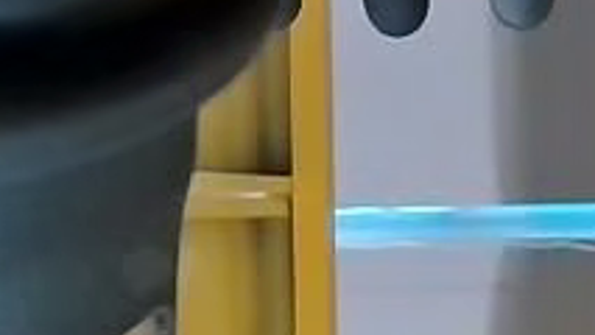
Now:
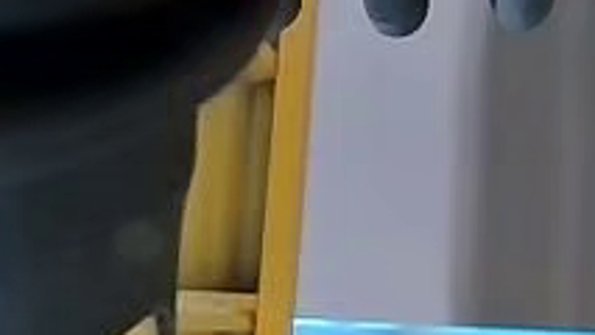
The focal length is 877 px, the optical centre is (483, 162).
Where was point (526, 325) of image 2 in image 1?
[586, 194]
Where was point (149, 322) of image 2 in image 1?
on the gripper
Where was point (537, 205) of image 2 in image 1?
[590, 65]
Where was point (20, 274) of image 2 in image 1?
on the gripper
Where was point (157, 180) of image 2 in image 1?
on the gripper
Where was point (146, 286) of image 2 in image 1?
on the gripper
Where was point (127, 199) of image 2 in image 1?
on the gripper
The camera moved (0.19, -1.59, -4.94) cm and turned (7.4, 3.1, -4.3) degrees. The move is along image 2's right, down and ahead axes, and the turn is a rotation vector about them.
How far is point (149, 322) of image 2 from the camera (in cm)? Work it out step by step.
Same point in image 1: it moves with the camera, so can't triangulate
Estimated depth ~ 7.3 cm
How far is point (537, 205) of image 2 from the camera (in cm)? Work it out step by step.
Same point in image 1: (590, 65)
Lens distortion: small
With the camera's turn undone = (590, 65) rotated by (-7.4, -3.1, 4.3) degrees = (544, 185)
Shift in y = 185 - 205 = -20 px
Pixels from centre = 185 - 162 = 23 px
Depth = (focal length * move down - pixels from centre * move ahead) / shift = (877 * (-1.59) - 23 * (-4.94)) / (-20) = (-1394.43 - (-113.62)) / (-20) = -1280.81 / (-20) = 64.0 cm
